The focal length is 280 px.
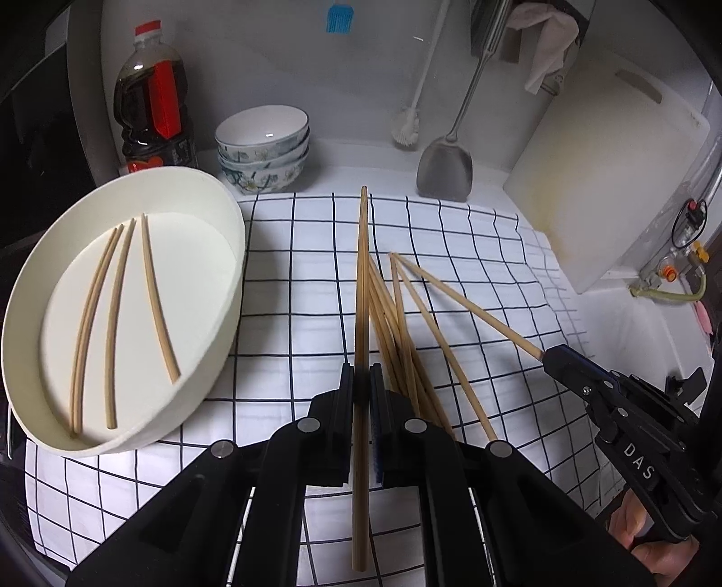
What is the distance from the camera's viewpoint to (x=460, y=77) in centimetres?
29.7

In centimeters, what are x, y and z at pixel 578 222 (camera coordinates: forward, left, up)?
(33.6, -35.3, 12.9)

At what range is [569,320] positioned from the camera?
0.319m

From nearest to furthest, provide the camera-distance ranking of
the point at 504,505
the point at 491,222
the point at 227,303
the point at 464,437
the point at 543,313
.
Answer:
the point at 504,505
the point at 227,303
the point at 464,437
the point at 543,313
the point at 491,222

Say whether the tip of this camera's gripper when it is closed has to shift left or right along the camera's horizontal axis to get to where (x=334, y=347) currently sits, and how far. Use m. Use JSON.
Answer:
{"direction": "left", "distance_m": 0.023}

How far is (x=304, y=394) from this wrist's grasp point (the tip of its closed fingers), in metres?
0.101

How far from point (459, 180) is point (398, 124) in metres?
0.128

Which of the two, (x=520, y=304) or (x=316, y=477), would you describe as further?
(x=520, y=304)

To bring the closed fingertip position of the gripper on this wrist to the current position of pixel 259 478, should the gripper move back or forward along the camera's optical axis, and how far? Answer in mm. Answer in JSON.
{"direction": "back", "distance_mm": 78}

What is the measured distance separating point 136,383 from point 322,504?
0.171m

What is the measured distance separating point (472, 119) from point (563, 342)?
1.237 feet

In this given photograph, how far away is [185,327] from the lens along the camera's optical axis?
195mm

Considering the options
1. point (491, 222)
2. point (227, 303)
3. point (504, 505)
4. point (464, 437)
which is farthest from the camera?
point (491, 222)

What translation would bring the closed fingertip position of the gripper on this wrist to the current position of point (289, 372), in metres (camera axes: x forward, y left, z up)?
(0.088, 0.059, -0.024)

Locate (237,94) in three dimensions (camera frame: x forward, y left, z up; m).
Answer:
(0.276, 0.172, 0.287)

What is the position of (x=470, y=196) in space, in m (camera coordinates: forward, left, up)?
(0.439, -0.193, 0.186)

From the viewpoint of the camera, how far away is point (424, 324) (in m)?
0.270

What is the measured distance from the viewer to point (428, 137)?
15.32 inches

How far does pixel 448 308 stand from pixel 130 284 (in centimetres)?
33.1

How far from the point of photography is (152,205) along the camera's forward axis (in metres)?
0.244

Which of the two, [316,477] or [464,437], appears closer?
[316,477]

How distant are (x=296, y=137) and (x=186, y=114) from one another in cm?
15.7

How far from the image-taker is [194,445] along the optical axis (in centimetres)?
16.5

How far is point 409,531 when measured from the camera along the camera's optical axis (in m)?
0.159

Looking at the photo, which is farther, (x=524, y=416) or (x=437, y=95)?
(x=437, y=95)

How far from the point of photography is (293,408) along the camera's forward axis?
0.203 m

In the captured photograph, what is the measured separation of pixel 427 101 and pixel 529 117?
0.216 m
